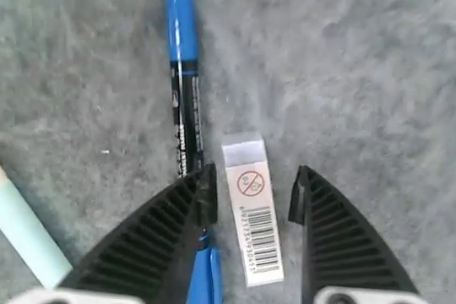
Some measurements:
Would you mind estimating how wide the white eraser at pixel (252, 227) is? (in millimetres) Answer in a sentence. The width of the white eraser at pixel (252, 227) is 17 millimetres.
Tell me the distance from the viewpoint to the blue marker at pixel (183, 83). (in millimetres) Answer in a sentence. The range from the camera to the blue marker at pixel (183, 83) is 141 millimetres.
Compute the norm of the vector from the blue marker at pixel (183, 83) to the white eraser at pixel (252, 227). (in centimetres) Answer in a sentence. Measured in 3D, the distance from the blue marker at pixel (183, 83) to the white eraser at pixel (252, 227) is 6.4 centimetres.
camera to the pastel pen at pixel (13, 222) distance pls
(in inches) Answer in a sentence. Along the camera's viewing axis, the pastel pen at pixel (13, 222) is 5.9 inches out.
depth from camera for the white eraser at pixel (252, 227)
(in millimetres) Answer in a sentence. The camera is separated from the white eraser at pixel (252, 227) by 155 millimetres.
